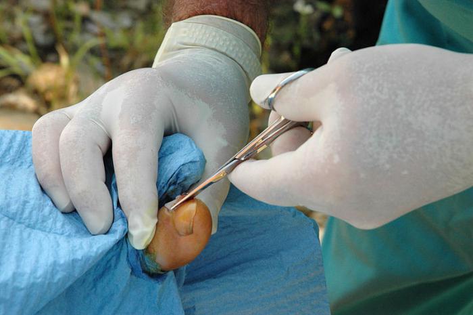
The depth of the metal surgical scissors at column 251, row 145 is 42.2 cm.
Of the two, point column 289, row 248 and point column 368, row 181, the one nearest the camera is point column 368, row 181.
The white latex glove at column 142, row 123 sits 45.2 cm from the camera.
Point column 401, row 13 is farther from the camera than point column 255, row 184 by 17.4 cm.
